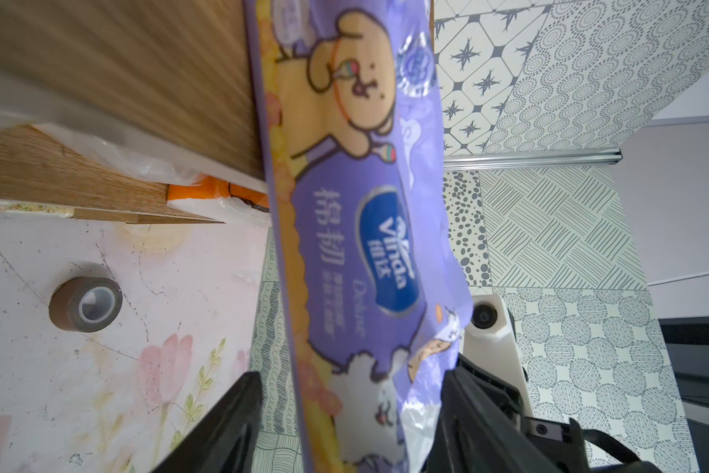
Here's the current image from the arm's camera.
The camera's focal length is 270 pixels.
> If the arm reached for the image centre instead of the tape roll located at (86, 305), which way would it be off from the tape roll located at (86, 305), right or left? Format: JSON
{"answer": "right"}
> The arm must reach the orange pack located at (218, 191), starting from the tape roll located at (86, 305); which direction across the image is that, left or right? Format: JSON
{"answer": "right"}
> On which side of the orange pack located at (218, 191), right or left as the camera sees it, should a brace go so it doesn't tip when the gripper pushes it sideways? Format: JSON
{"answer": "left"}
